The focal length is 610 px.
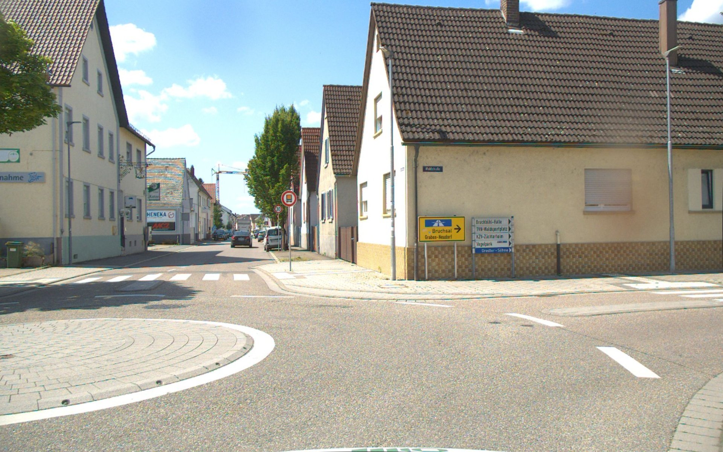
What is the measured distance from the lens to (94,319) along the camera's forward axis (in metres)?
10.2

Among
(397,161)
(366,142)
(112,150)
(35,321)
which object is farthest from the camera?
(112,150)

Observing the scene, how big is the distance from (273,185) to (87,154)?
14.7 m

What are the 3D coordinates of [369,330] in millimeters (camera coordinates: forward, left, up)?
(8769, -33, -1488)

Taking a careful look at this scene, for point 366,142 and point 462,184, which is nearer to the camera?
point 462,184

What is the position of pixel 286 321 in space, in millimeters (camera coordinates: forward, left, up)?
(9811, 1308, -1526)

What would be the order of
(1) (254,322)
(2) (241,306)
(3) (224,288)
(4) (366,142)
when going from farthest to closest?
(4) (366,142) > (3) (224,288) > (2) (241,306) > (1) (254,322)

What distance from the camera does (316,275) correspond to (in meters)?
20.8

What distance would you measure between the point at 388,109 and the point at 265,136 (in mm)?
25181

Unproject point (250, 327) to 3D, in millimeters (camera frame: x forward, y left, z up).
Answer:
(9145, 1749, -1504)

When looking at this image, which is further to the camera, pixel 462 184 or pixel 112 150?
pixel 112 150

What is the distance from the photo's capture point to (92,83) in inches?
1305

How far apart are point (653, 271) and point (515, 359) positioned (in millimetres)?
14067

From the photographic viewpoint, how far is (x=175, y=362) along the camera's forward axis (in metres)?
6.49

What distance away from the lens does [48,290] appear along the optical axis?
1721 centimetres

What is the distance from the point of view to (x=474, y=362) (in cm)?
671

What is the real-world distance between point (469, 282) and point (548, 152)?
4846mm

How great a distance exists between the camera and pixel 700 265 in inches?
760

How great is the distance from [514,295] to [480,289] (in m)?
1.13

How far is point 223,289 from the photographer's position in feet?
54.1

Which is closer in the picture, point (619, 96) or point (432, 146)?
point (432, 146)

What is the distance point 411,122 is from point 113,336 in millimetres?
11457

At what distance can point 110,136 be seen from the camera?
37.0 metres
